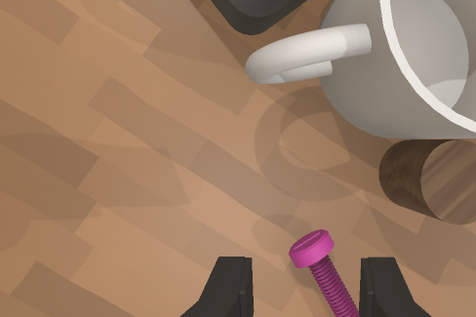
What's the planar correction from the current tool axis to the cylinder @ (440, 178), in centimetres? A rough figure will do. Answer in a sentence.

In the plane normal to the approach direction, the tool must move to align with the cylinder @ (440, 178) by 5 cm right and 2 cm up.

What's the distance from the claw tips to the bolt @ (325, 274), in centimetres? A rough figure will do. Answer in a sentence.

Measured at the fingertips, my distance to the bolt @ (325, 274) is 5 cm.

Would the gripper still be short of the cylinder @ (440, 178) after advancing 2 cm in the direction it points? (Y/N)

Y

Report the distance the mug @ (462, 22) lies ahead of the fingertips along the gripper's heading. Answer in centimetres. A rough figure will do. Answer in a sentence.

Measured along the approach axis, the fingertips are short of the mug @ (462, 22) by 10 cm.

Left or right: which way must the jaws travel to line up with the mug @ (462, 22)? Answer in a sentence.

From the hand's current position, the mug @ (462, 22) is to the right.

